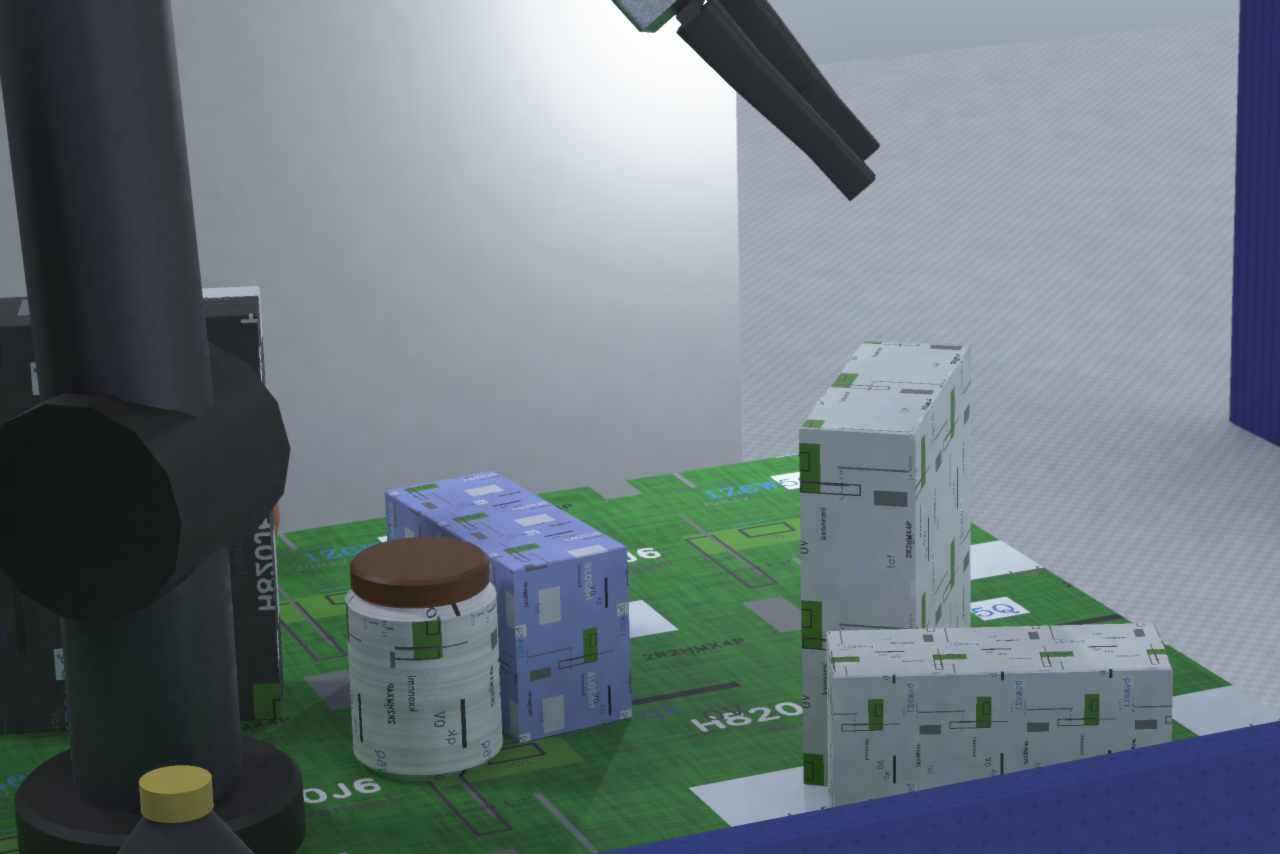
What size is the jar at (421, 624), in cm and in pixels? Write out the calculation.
Actual size ~ 12.5 cm
Endpoints: (418, 537), (428, 780)
Apparent size = sqrt((428 - 418)**2 + (780 - 537)**2) = 243 px
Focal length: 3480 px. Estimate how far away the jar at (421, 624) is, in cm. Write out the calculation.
Depth = focal length * actual size / apparent size = 3480 * 12.5 / 243 = 179.0 cm
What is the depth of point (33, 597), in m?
1.62
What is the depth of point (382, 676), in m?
1.76
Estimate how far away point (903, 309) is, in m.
5.15
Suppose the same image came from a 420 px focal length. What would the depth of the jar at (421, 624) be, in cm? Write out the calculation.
Depth = focal length * actual size / apparent size = 420 * 12.5 / 243 = 21.6 cm
